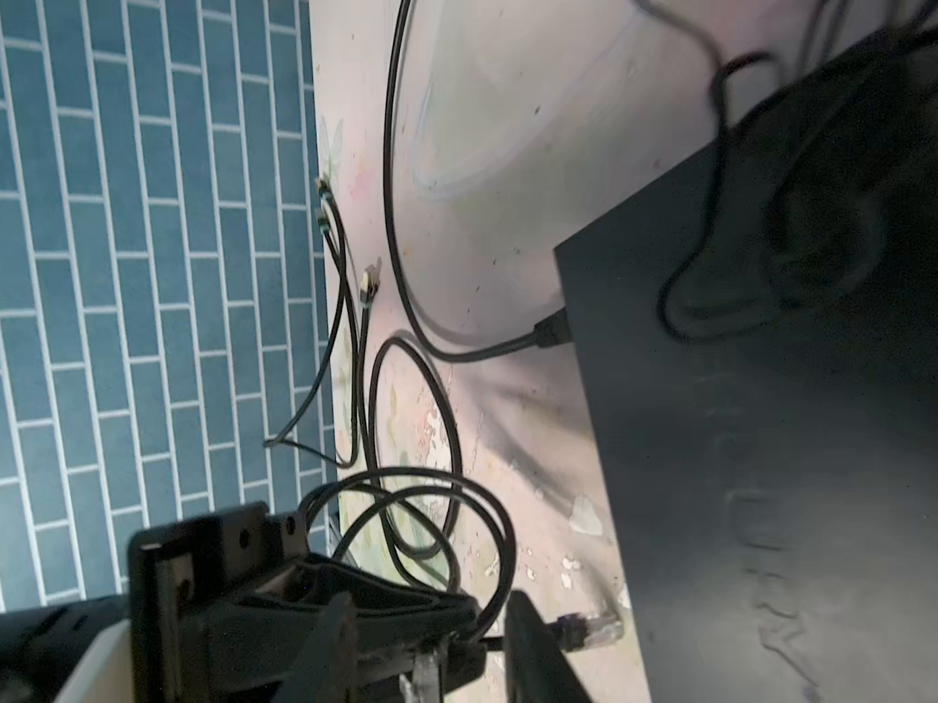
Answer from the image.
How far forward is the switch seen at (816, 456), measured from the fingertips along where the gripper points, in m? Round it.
Estimated 0.02 metres.
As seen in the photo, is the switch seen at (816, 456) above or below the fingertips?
In the photo, the switch seen at (816, 456) is above the fingertips.
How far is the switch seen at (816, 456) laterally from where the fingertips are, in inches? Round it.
That's 4 inches to the right.
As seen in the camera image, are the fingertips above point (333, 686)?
Yes.
